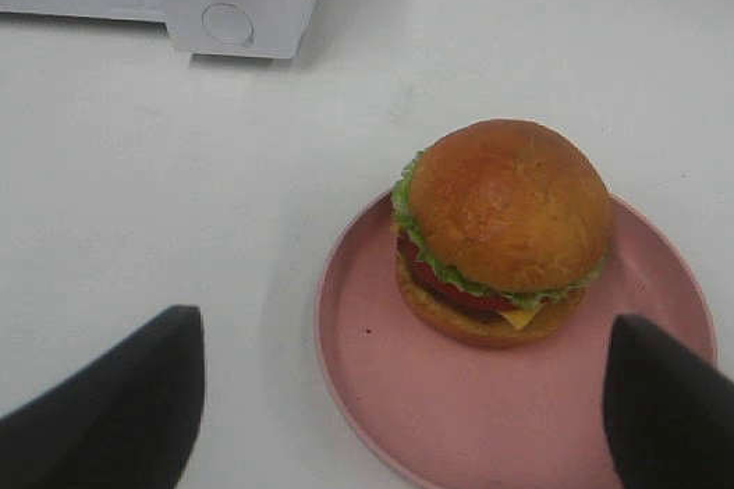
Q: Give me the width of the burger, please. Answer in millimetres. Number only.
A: 111
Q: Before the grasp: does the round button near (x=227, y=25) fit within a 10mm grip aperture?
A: no
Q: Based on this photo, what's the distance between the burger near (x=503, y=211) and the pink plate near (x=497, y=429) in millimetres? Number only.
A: 109
